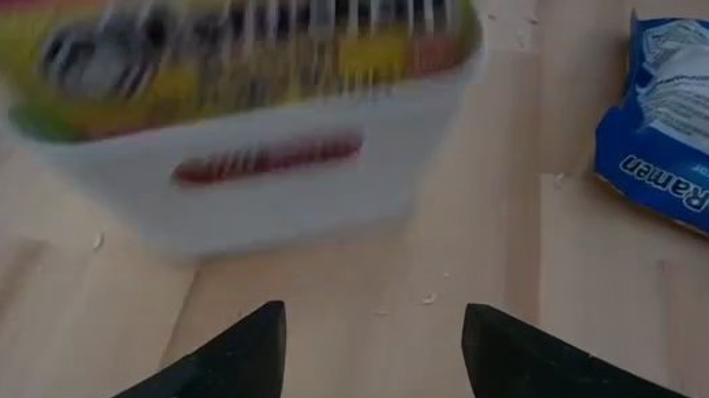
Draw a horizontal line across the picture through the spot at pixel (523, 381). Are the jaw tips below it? No.
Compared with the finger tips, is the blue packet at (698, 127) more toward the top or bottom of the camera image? The blue packet at (698, 127) is closer to the top edge than the finger tips.
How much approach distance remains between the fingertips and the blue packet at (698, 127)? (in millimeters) Looks like 77 mm.
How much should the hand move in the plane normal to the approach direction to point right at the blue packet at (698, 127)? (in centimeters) Go 12.8 cm right and 4.1 cm up.
